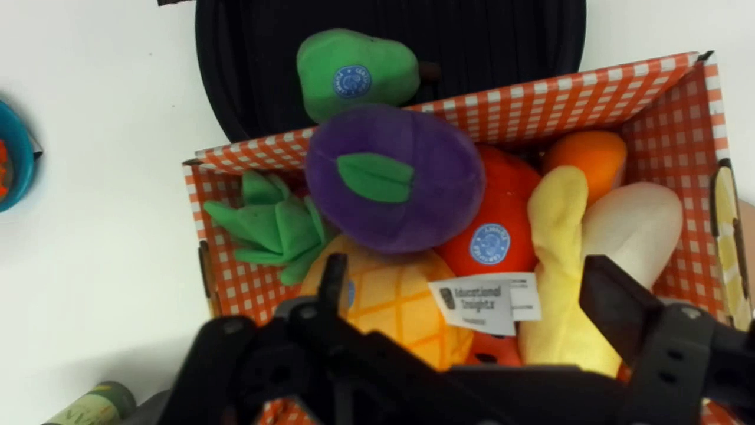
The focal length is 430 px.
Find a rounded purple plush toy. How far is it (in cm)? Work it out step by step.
Position in the image: (394, 173)
Opposite edges: (305, 163), (481, 198)
Size in the image = √((481 − 305)² + (198 − 163)²) = 179 px
Real size ≈ 7.9 cm
Distance from the camera = focal length × real size / size in the image = 430 × 7.9 / 179 = 19.0 cm
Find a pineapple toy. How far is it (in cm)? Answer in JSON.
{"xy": [391, 301], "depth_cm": 19.9}
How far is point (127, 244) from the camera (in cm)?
36.2
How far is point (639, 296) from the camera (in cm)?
12.7
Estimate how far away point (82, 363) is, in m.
0.384
